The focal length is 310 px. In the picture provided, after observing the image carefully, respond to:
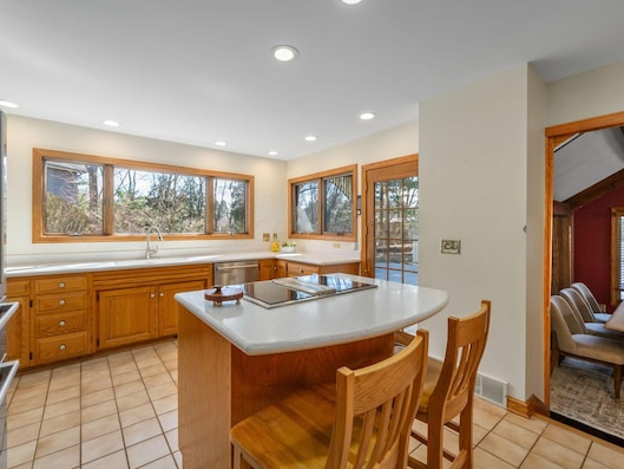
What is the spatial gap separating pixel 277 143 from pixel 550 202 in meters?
2.97

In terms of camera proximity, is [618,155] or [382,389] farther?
[618,155]

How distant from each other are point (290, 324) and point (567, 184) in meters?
5.16

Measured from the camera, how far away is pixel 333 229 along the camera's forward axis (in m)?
4.34

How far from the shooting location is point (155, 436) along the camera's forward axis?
1920 millimetres

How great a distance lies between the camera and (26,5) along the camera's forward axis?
4.92 ft

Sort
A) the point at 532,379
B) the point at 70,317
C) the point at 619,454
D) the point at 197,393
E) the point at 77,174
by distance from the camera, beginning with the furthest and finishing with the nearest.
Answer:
the point at 77,174, the point at 70,317, the point at 532,379, the point at 619,454, the point at 197,393

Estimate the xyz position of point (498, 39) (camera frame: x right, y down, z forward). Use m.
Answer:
(1.10, -1.15, 1.81)

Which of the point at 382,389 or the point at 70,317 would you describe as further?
the point at 70,317

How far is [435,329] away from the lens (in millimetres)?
2637

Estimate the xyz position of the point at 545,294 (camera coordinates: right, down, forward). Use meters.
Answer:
(1.71, 0.44, 2.29)

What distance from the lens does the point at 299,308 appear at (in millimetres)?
1286

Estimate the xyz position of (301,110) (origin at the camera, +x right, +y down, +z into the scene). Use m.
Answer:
(-0.11, -1.19, 2.90)

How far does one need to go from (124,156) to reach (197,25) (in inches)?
98.3

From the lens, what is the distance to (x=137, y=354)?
3.09 metres

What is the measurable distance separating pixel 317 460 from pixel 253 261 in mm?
3124

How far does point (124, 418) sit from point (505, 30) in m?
3.40

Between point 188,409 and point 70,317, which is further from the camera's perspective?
point 70,317

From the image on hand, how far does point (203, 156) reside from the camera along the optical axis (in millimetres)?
4192

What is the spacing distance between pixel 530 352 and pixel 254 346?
7.10ft

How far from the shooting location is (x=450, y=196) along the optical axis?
2.49 m

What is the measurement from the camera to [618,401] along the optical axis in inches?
100

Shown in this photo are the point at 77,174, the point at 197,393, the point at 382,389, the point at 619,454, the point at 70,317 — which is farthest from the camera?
the point at 77,174
